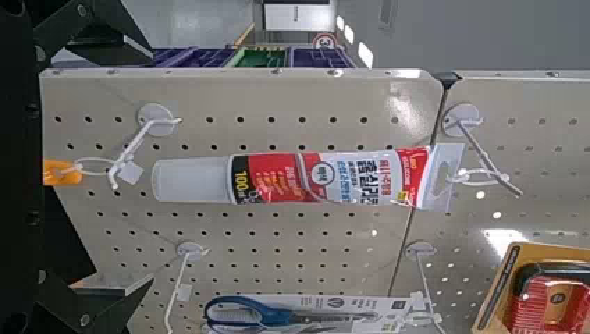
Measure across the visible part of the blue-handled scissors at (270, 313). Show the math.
True size ≈ 17.0 cm
Edges: (205, 313), (375, 313)
Size in pixels = 375 - 205 = 170 px
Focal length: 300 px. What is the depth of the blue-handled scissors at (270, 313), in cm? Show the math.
Depth = focal length × true size / size in pixels = 300 × 17.0 / 170 = 30.0 cm
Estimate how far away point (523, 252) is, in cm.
28.9
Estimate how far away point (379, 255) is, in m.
0.38
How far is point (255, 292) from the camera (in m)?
0.42
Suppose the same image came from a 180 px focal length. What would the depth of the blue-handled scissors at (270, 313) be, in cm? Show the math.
Depth = focal length × true size / size in pixels = 180 × 17.0 / 170 = 18.0 cm
